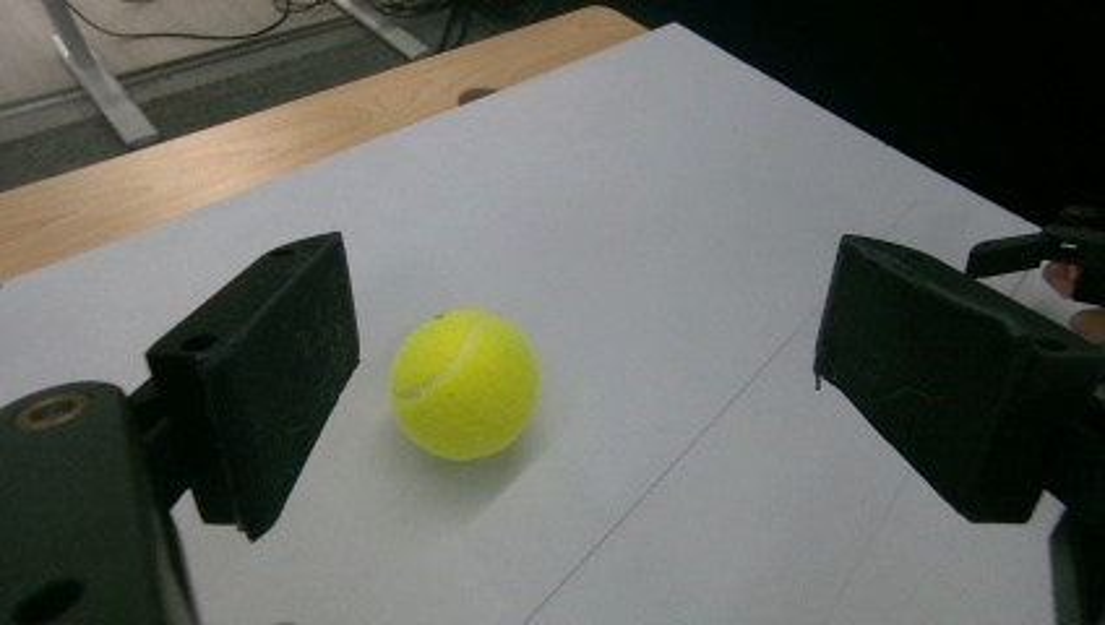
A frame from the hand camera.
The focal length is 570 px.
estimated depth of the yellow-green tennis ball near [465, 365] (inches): 9.0
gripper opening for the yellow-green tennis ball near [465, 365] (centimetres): 6.0
